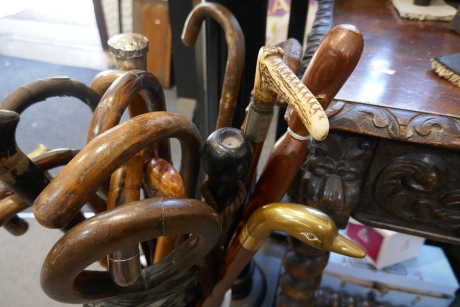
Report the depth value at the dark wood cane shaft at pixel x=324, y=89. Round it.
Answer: 41 centimetres.
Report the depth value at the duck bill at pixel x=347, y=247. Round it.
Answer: 42 centimetres.
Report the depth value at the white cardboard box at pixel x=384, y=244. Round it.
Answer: 84 centimetres.
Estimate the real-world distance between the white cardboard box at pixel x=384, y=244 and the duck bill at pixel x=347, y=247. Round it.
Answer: 46 centimetres.
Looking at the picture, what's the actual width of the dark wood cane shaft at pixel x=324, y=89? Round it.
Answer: 3 centimetres.
